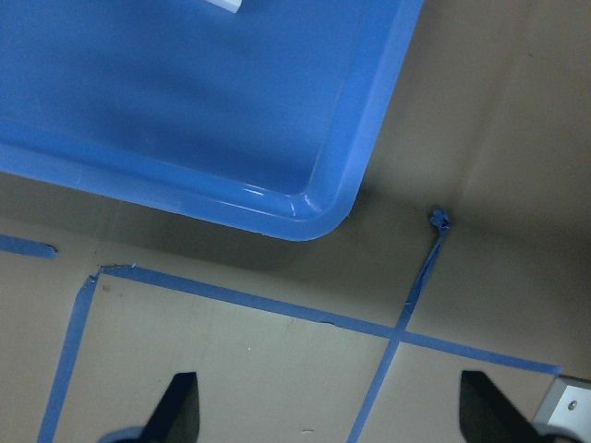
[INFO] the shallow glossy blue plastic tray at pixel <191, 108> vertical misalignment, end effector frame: Up 5 in
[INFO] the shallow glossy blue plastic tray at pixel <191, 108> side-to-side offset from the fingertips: Left 3 in
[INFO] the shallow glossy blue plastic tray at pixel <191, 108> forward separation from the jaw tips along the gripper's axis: 5 in
